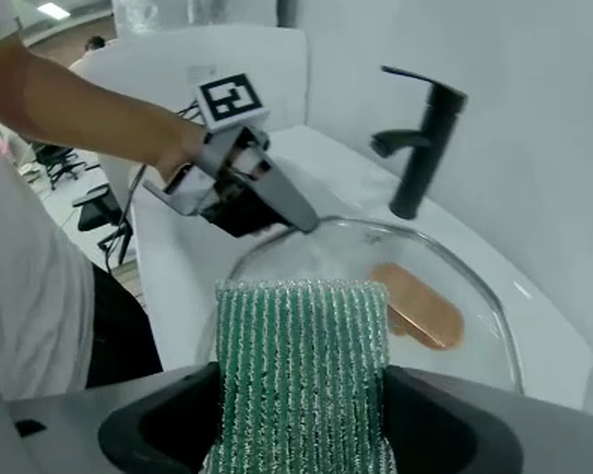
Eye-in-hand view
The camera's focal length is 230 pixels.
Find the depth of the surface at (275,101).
Looks like 50.0 centimetres.
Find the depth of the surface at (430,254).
Looks like 26.2 centimetres.
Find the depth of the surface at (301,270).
Looks like 25.2 centimetres.
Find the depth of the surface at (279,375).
Looks like 7.8 centimetres.
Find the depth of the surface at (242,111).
Looks like 20.5 centimetres.
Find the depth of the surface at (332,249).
Looks like 27.5 centimetres.
